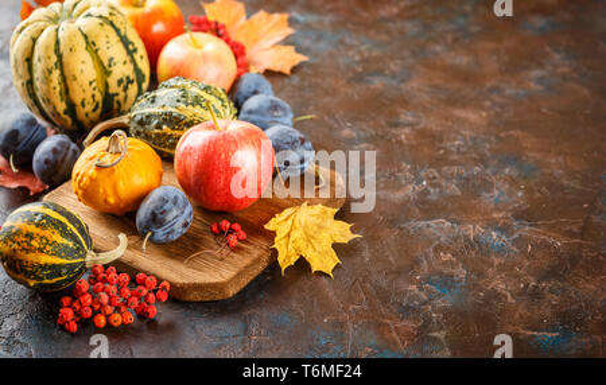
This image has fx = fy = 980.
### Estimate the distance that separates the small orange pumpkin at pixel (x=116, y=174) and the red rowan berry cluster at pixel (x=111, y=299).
approx. 9.7 centimeters

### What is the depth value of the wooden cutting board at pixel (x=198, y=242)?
approx. 72.3 centimeters

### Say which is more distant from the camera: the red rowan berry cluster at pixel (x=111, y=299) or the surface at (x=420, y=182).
the surface at (x=420, y=182)

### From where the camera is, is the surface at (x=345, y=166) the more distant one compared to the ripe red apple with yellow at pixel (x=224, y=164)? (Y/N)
Y

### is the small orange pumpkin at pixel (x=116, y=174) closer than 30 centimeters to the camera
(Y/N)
N

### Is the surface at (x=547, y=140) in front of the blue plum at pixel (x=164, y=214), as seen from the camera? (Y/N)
N

